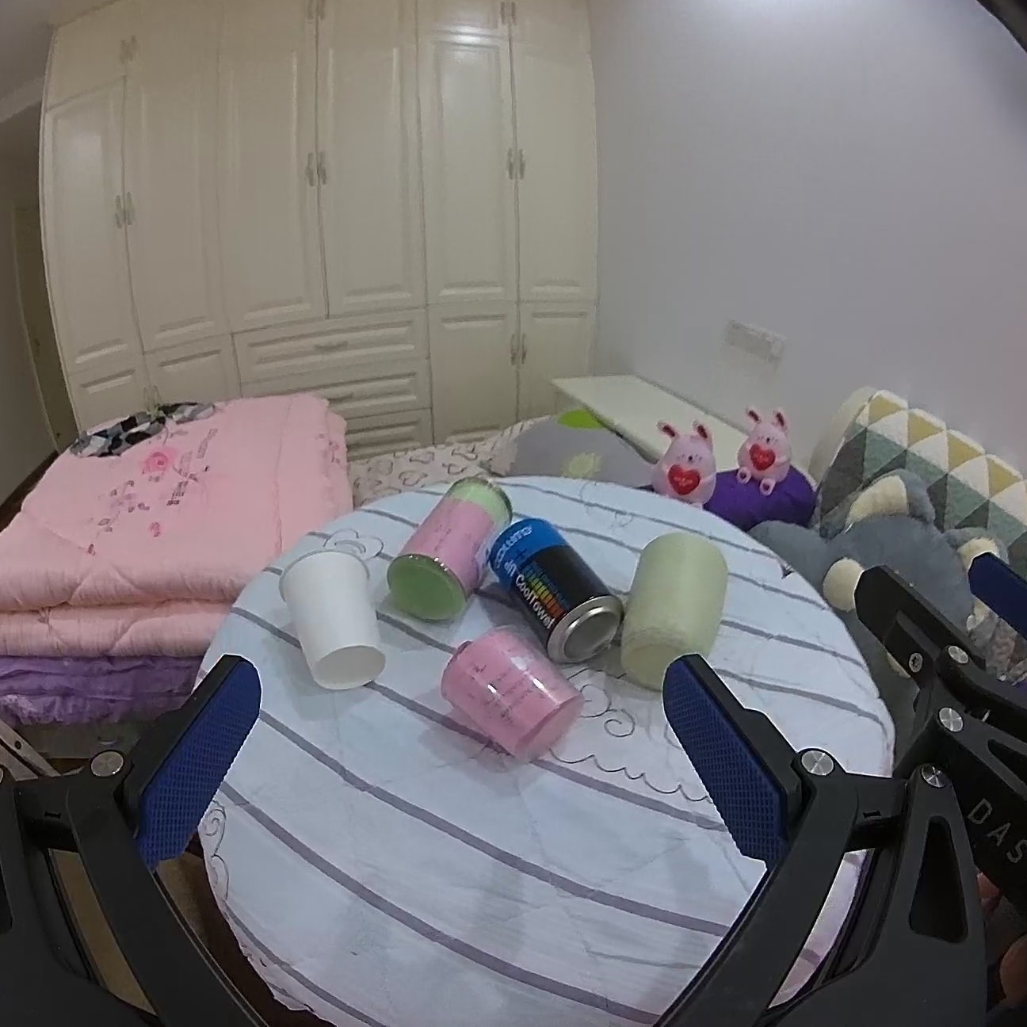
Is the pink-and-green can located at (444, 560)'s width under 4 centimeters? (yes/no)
No
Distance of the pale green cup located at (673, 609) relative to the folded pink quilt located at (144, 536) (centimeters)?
Around 87.2 centimeters
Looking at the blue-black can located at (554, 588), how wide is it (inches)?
Around 2.2 inches
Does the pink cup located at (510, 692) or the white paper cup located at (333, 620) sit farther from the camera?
The white paper cup
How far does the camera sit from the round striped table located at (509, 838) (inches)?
Around 9.0 inches
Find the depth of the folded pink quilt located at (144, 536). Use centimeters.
Around 77.7 centimeters
